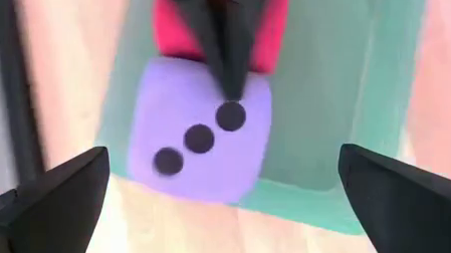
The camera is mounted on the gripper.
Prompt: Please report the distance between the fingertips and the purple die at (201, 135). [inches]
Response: about 2.9 inches

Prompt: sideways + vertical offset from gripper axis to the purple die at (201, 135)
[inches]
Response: 0.2 inches left, 1.0 inches down

